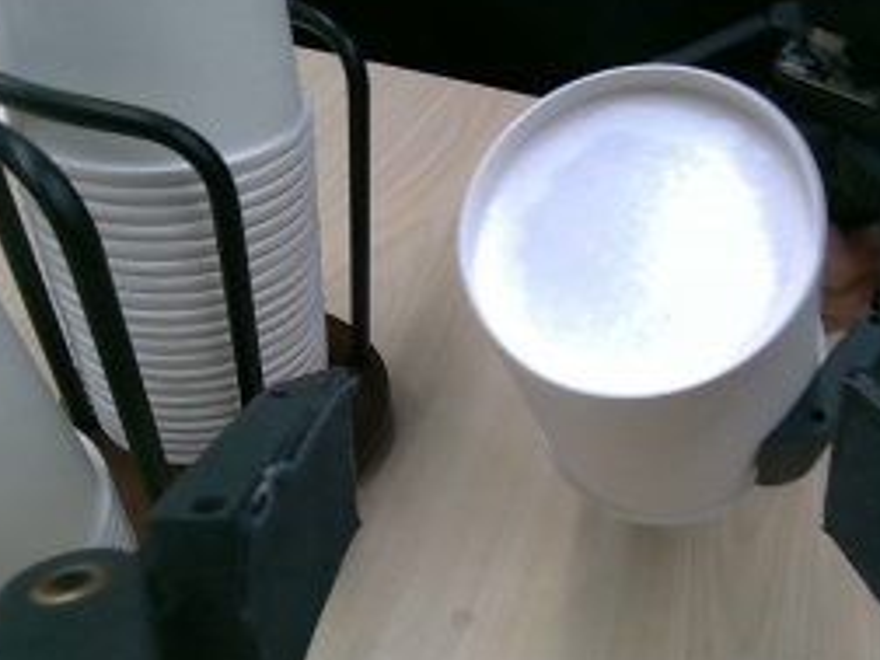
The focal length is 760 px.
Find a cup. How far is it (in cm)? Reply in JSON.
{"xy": [644, 211], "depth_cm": 11.3}
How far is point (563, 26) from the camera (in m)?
0.74
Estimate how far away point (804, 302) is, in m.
0.10
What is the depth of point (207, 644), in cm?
6.7
